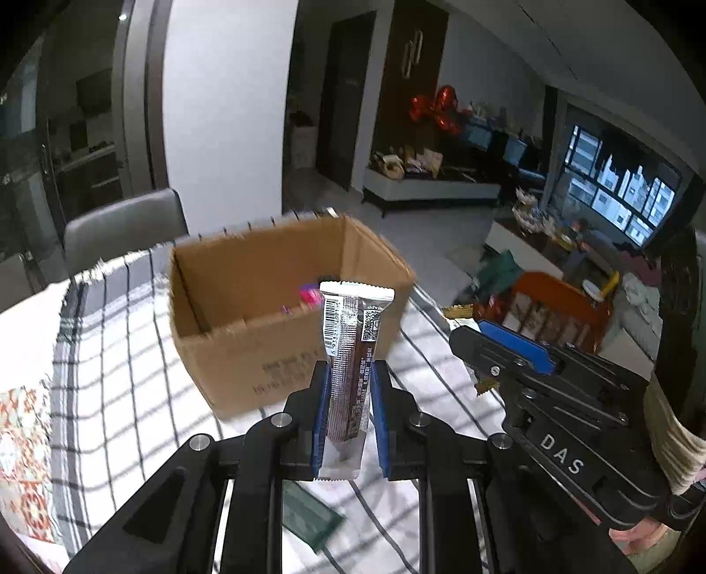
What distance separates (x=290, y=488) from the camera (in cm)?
22.5

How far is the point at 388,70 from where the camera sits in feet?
5.665

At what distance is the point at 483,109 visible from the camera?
236.9cm

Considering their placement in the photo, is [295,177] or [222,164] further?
[295,177]

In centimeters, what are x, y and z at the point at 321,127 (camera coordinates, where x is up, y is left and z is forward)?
(218.1, 35.1, 290.6)

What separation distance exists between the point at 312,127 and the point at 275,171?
2.245m

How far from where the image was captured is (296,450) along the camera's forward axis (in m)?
0.068

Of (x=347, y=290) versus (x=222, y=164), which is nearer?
(x=347, y=290)

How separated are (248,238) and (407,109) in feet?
8.419

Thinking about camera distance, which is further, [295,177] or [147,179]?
[295,177]

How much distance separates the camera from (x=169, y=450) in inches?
9.06

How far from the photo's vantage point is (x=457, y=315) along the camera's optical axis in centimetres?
16.7

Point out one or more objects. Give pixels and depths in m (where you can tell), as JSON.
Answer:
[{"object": "checked tablecloth", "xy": [110, 375]}, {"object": "open cardboard box", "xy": [274, 309]}, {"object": "green packet", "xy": [309, 521], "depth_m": 0.207}, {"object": "grey chair", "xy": [124, 230], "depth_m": 0.478}, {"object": "long brown-and-silver snack bar", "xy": [351, 353], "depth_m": 0.119}]

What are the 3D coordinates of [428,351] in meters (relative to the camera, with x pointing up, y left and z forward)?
(-0.077, -0.119, 0.395)

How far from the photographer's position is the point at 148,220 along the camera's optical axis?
0.509m

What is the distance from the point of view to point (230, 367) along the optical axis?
213 millimetres

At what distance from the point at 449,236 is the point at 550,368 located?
96.28 inches

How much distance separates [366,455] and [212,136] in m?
1.349
